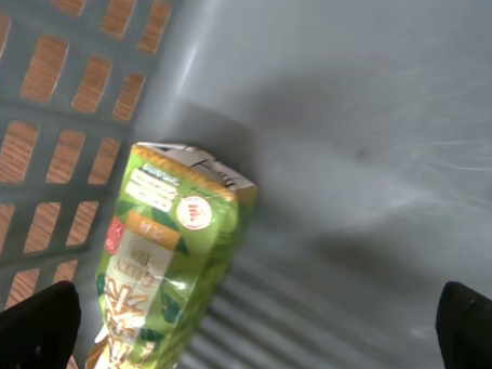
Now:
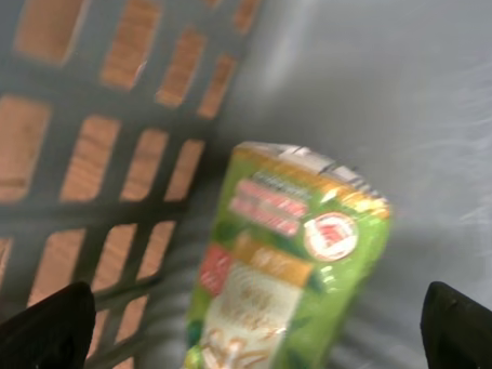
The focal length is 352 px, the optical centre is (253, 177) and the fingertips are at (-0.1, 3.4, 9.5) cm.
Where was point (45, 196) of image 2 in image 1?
out of view
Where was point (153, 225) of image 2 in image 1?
[77, 203]
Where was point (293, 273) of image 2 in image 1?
[167, 239]
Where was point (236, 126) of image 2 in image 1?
[149, 125]
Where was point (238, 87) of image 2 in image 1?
[149, 94]
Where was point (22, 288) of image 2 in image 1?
out of view
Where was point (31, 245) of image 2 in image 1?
out of view
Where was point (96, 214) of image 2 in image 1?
[25, 194]
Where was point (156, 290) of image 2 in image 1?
[84, 256]
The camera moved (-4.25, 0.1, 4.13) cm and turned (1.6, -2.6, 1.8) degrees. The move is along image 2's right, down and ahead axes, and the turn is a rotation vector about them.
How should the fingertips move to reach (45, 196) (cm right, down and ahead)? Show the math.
Match in image 1: out of view, so can't triangulate
Depth ~ 9.2 cm
Right of the camera = (x - centre x) * depth / focal length = (45 - 253) * 9.2 / 352 = -5.4 cm
Down from the camera = (y - centre y) * depth / focal length = (196 - 177) * 9.2 / 352 = 0.5 cm
Offset = (right, down, depth) - fingertips = (-5.4, 0.5, 9.2) - (-0.1, 3.4, 9.5) = (-5.3, -2.9, -0.3) cm
Would the fingertips close on that exact spot? no
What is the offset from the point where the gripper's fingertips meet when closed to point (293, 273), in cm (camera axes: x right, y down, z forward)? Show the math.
Match in image 1: (167, 239)
Lens distortion: small
With the camera's turn undone = (167, 239) rotated by (-1.6, 2.6, -1.8) degrees = (185, 251)
Shift in x = 185 - 293 = -108 px
Pixels from centre = 185 - 253 = -68 px
Depth = (focal length * move right - pixels from centre * move ahead) / shift = (352 * (-4.25) - (-68) * 4.13) / (-108) = (-1496 - (-280.84)) / (-108) = -1215.16 / (-108) = 11.3 cm
Right of the camera = (x - centre x) * depth / focal length = (293 - 253) * 11.3 / 352 = 1.3 cm
Down from the camera = (y - centre y) * depth / focal length = (273 - 177) * 11.3 / 352 = 3.1 cm
Offset = (right, down, depth) - fingertips = (1.3, 3.1, 11.3) - (-0.1, 3.4, 9.5) = (1.4, -0.3, 1.8) cm
Would the fingertips close on that exact spot? no
